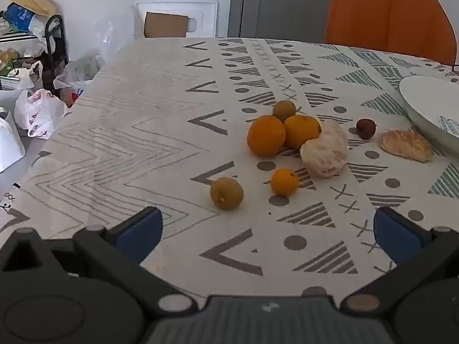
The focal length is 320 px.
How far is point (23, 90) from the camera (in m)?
1.19
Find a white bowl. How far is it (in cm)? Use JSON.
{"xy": [458, 119], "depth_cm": 45.1}
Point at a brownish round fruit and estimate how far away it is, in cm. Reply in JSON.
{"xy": [226, 190], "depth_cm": 25.4}
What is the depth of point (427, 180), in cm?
32.7
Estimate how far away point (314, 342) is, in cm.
4.8
